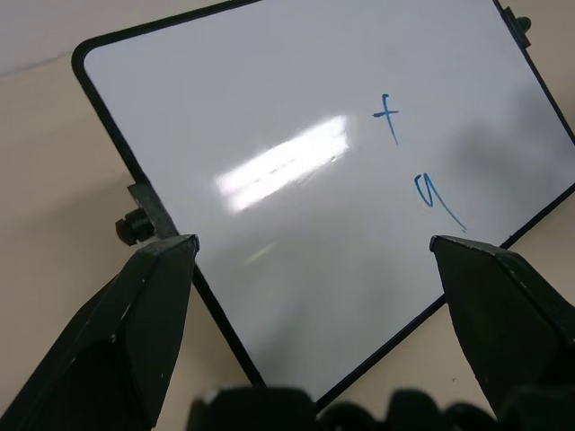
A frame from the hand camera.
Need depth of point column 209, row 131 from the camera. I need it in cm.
16.7 centimetres
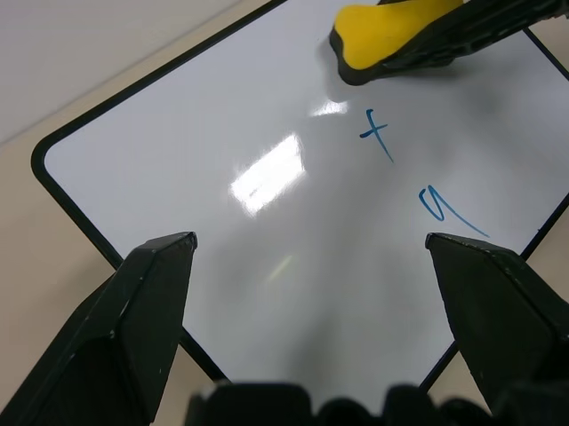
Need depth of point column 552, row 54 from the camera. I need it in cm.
22.4 centimetres
